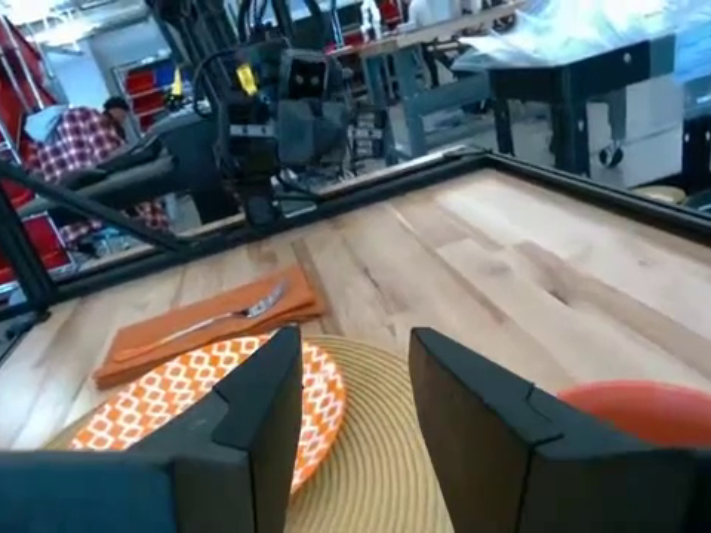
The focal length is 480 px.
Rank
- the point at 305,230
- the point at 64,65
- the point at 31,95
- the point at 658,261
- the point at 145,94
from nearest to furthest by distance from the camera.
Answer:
the point at 658,261, the point at 305,230, the point at 31,95, the point at 64,65, the point at 145,94

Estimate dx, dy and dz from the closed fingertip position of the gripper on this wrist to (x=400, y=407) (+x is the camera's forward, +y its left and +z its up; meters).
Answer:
(0.229, -0.029, -0.079)

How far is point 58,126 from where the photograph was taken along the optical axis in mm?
2316

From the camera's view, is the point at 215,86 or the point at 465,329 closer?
the point at 465,329

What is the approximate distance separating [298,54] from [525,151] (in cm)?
139.0

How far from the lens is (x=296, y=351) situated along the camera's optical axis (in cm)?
9.2

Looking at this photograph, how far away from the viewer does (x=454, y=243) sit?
0.560 metres

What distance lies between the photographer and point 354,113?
0.535 meters

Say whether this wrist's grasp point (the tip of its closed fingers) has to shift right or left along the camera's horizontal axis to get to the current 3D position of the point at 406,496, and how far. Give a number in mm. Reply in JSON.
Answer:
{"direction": "right", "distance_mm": 27}

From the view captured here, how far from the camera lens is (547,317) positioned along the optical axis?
395 millimetres

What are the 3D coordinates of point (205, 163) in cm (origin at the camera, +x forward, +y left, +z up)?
(101.4, 32.1, 22.0)

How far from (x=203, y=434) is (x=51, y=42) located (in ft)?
13.801

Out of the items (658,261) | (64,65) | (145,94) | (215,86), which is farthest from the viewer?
(145,94)

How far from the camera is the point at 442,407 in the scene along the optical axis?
0.089 metres

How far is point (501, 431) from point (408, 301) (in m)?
0.401

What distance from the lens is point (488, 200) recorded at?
65.6cm

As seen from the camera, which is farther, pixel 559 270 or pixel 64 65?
pixel 64 65

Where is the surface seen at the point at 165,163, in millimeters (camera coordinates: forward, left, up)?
(1030, 416, 225)

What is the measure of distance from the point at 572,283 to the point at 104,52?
13.104ft

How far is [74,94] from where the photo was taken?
333.2 cm

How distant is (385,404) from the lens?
34.5cm

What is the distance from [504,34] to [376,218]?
1.150 meters

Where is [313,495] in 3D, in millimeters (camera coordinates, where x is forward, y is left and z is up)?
(286, 25, -136)

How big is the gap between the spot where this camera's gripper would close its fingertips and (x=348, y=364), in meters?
0.295

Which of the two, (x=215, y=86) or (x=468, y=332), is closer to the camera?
(x=468, y=332)

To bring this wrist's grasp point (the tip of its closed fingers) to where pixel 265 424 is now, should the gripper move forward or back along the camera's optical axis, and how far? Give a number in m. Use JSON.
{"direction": "back", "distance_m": 0.046}

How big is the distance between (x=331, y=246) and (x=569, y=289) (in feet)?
1.012
